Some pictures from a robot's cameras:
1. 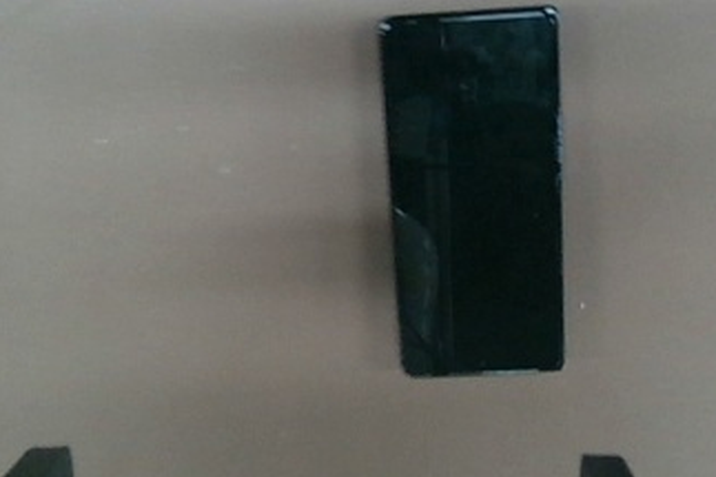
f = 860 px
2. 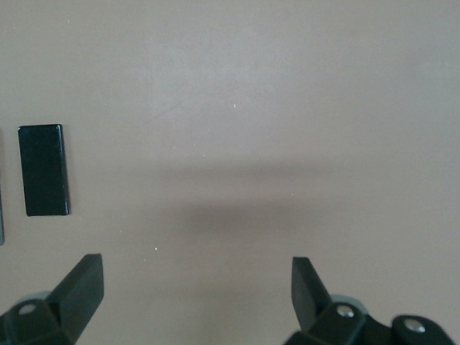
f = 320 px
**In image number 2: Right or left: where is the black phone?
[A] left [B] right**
A

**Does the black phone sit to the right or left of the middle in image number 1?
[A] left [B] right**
B

